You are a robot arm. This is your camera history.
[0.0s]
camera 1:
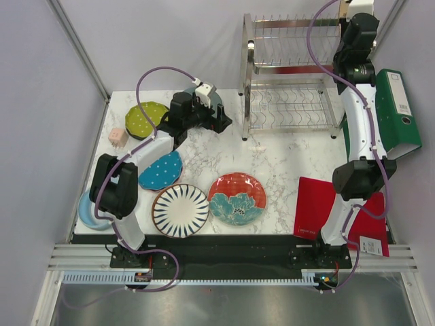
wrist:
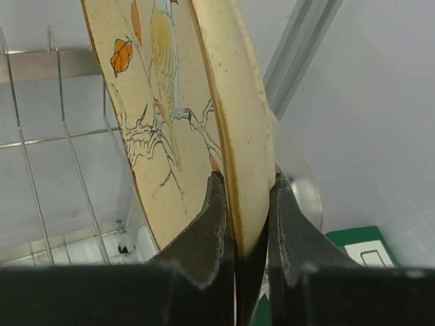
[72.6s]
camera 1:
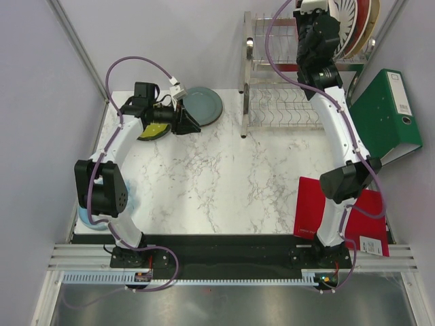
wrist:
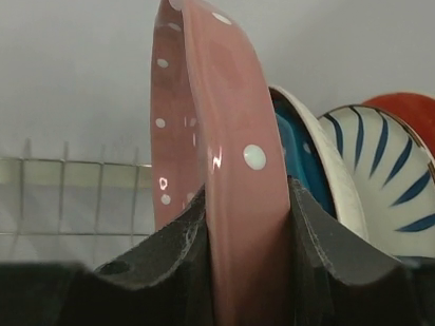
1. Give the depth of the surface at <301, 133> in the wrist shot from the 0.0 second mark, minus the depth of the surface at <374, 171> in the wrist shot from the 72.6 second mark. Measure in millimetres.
183 mm.
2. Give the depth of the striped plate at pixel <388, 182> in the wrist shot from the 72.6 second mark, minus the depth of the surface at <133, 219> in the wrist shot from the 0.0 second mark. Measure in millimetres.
-326 mm.
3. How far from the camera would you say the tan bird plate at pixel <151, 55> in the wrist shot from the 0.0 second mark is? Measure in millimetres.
190 mm.
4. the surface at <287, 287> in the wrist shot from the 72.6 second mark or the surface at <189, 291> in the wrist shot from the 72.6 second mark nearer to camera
The surface at <189, 291> in the wrist shot from the 72.6 second mark.
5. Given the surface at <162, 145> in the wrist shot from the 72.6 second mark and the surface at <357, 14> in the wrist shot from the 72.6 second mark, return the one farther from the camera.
The surface at <357, 14> in the wrist shot from the 72.6 second mark.
